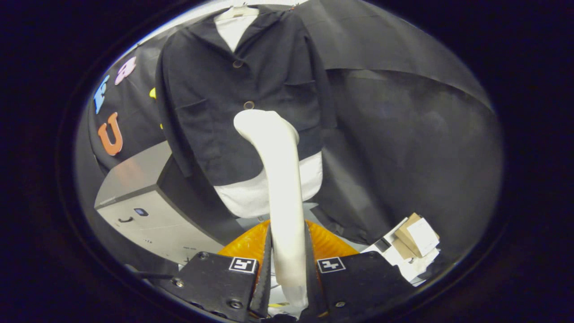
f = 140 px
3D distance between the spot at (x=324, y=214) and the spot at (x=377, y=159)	0.911 m
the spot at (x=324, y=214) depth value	1.290 m
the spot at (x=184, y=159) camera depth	0.307 m
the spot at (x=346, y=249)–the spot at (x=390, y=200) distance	0.749 m
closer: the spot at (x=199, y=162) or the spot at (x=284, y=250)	the spot at (x=284, y=250)
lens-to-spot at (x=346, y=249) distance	0.083 m
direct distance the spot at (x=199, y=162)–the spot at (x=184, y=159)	0.062 m
